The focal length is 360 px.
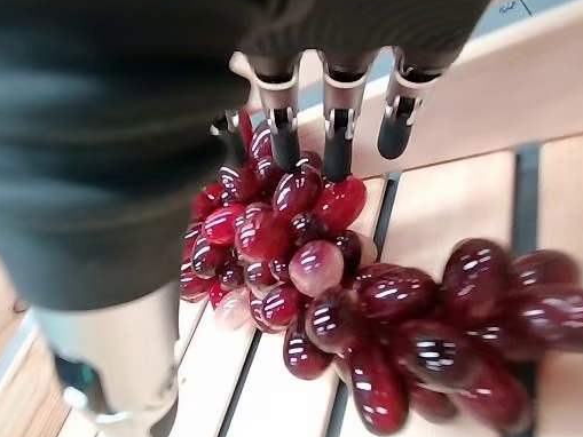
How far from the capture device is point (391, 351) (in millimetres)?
125

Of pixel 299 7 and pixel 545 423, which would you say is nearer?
pixel 299 7

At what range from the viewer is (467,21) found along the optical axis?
7.0cm

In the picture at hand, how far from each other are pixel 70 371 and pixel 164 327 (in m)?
0.018

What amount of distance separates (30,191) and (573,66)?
0.197 m

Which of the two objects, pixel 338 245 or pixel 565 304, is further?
pixel 338 245

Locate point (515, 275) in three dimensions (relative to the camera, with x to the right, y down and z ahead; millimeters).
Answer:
(80, 20, 129)

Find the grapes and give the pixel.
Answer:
(399,309)

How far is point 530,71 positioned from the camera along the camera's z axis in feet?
0.544

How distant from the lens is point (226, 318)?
0.219 m

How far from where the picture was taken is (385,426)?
0.124 m

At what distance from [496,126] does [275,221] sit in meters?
0.122

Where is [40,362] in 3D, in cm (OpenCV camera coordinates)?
(-20.6, 11.8, 28.9)

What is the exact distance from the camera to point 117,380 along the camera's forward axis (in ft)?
0.225

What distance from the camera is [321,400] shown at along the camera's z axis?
0.588ft

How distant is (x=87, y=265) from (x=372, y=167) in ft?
0.644

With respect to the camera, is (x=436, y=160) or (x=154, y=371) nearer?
(x=154, y=371)

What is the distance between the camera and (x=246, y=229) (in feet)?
0.571
